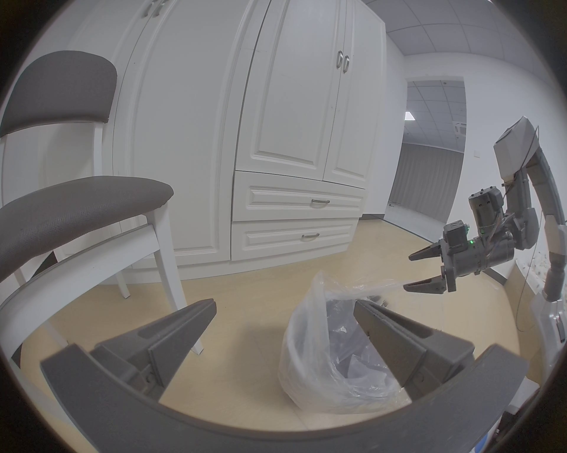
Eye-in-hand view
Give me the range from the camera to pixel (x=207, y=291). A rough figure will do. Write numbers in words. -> Fifty-four centimetres.
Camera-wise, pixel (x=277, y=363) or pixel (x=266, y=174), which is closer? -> Pixel (x=277, y=363).
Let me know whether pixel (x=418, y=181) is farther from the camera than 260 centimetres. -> Yes.
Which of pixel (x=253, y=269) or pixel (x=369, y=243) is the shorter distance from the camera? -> Pixel (x=253, y=269).
